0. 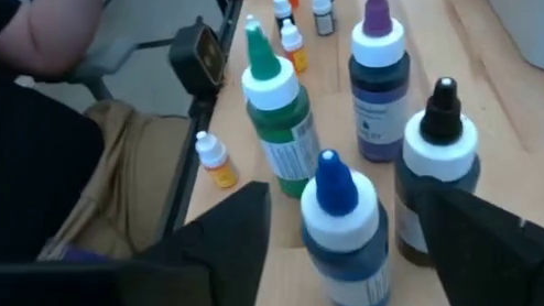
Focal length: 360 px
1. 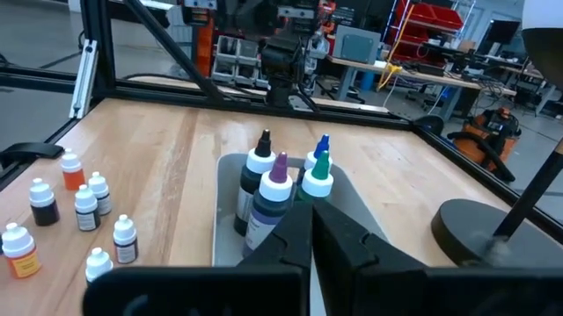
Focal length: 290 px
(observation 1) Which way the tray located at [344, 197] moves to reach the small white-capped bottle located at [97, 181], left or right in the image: left.
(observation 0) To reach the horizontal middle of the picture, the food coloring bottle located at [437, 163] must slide left.
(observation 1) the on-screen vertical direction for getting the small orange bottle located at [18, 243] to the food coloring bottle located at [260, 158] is up
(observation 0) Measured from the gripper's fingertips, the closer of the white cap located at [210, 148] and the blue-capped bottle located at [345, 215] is the blue-capped bottle.
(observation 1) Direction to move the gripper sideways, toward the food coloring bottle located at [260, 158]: left.
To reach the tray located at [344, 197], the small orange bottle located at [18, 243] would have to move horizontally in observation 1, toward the right.
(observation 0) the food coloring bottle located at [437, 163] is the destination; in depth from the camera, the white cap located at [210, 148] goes closer
